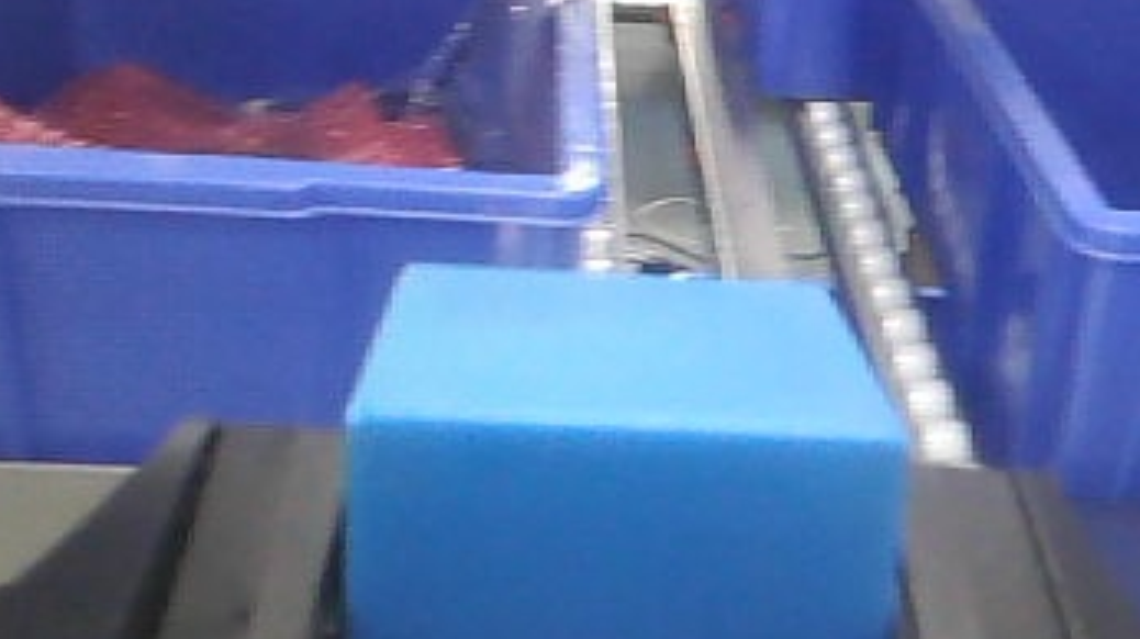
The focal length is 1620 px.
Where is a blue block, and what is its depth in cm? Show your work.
Pixel: (627, 499)
Edges: (352, 588), (895, 594)
Apparent span = √((895 − 352)² + (594 − 588)²) = 543 px
Real span ≈ 3.3 cm
Depth = focal length × real span / apparent span = 1620 × 3.3 / 543 = 9.8 cm
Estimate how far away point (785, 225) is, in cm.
105.9
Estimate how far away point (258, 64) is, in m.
1.089
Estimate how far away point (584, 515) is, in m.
0.095
